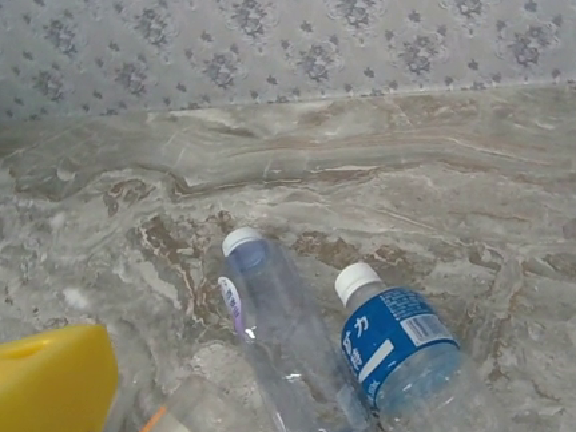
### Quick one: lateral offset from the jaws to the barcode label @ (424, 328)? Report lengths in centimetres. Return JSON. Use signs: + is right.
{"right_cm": 3.4}

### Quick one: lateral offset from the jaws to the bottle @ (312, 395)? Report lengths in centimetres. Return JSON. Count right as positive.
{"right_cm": -3.3}

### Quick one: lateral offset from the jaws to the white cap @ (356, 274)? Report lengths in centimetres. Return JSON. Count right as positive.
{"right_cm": -0.7}

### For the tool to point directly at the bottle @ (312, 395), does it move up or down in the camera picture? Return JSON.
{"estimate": "down"}

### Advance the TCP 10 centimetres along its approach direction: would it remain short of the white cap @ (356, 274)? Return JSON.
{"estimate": true}

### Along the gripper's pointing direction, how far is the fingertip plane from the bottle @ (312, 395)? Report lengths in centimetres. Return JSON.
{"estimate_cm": 15.0}

